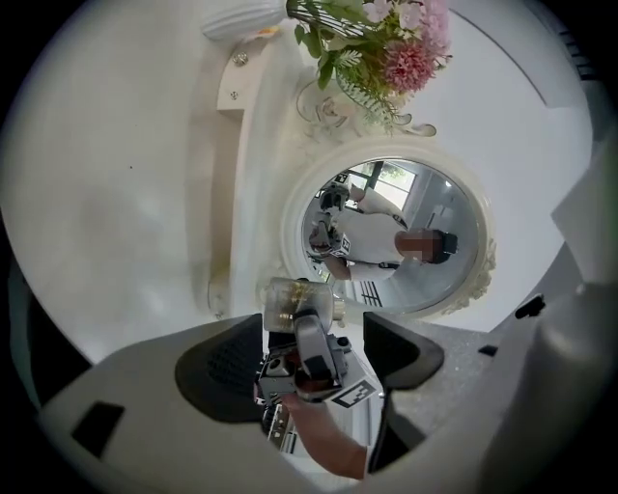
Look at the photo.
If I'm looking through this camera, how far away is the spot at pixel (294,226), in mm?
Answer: 333 millimetres.
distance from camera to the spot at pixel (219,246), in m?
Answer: 0.324 metres.
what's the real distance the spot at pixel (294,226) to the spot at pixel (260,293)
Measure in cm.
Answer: 25.8 centimetres.
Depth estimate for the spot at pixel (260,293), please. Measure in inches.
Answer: 17.3 inches.
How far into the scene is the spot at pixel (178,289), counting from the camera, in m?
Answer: 0.223 metres.
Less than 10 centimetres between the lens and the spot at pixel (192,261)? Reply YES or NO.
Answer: NO.
